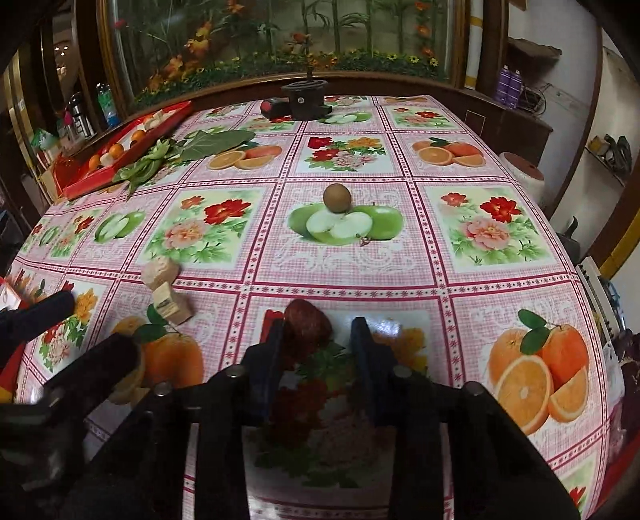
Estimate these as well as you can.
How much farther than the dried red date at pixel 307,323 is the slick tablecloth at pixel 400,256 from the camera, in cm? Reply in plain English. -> Subtracting the depth of the dried red date at pixel 307,323 from that of the slick tablecloth at pixel 400,256 gives 2.9 centimetres.
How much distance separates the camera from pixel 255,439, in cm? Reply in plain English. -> The z-distance from the camera to pixel 255,439 is 8.7 centimetres.
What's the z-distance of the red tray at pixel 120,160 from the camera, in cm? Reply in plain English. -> The red tray at pixel 120,160 lies at roughly 24.4 centimetres from the camera.
